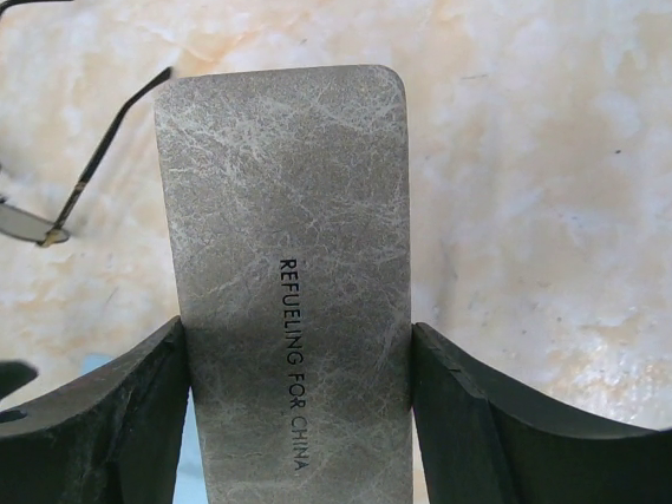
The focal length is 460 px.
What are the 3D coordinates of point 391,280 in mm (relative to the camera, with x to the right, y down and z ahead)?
(15, 8, 125)

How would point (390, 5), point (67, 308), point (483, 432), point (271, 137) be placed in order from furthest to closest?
1. point (67, 308)
2. point (390, 5)
3. point (271, 137)
4. point (483, 432)

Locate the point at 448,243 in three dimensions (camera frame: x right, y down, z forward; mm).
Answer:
(60, -4, 253)

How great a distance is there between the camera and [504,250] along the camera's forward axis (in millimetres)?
245

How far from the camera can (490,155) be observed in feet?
0.821

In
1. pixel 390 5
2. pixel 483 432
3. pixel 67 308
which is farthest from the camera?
pixel 67 308

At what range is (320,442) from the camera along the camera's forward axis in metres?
0.134

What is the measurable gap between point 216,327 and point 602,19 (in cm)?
24.5

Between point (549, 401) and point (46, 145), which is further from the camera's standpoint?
point (46, 145)

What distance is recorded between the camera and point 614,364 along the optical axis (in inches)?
8.92

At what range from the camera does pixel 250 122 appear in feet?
0.383

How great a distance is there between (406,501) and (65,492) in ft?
0.356

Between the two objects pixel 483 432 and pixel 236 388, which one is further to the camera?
pixel 236 388

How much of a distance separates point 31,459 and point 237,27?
0.300 m

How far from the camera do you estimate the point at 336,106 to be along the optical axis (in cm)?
11.6

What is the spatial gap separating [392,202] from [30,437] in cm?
9.2

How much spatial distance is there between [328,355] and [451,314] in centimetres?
13.7

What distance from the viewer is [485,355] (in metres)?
0.243

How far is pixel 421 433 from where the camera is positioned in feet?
0.408

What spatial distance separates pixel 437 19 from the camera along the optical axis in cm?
26.3

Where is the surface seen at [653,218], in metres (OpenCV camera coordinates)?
(0.153, -0.016, 0.227)

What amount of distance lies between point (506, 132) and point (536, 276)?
3.04 inches

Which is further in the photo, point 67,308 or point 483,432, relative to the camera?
point 67,308
